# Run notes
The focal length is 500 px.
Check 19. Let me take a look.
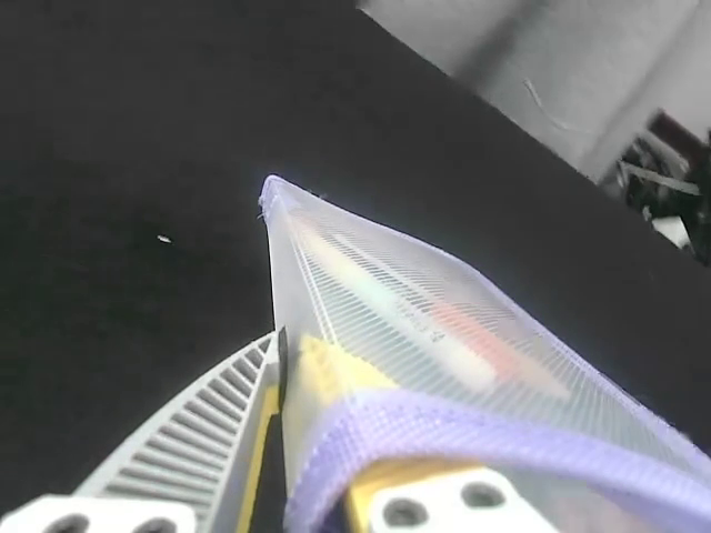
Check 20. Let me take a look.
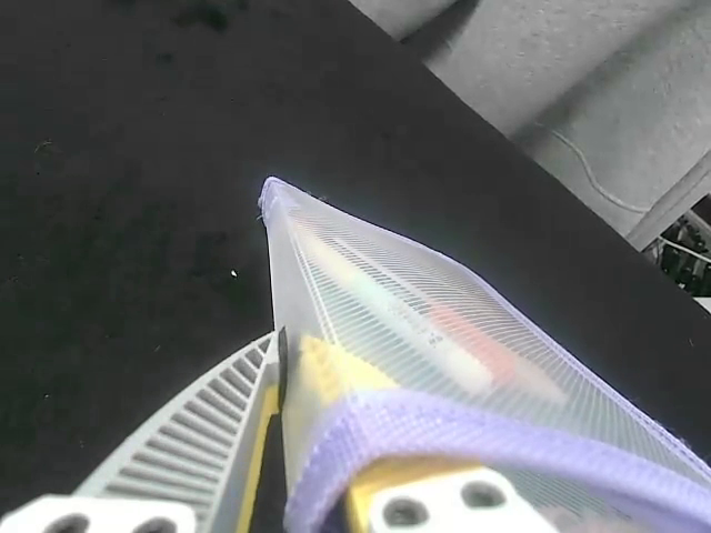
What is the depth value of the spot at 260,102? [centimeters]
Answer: About 35.0 centimetres
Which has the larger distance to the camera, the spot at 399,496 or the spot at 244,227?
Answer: The spot at 244,227
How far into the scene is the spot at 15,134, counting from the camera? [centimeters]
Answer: About 28.9 centimetres
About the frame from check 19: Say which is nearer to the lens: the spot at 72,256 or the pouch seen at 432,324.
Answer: The pouch seen at 432,324
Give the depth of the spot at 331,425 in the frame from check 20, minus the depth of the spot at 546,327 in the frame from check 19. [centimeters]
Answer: -24.6 centimetres
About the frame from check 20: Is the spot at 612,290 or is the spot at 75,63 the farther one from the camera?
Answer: The spot at 612,290
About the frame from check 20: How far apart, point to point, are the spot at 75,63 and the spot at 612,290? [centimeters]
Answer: About 40.1 centimetres
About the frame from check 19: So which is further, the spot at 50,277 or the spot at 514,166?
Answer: The spot at 514,166
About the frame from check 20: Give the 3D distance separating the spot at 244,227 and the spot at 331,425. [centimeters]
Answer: About 22.6 centimetres
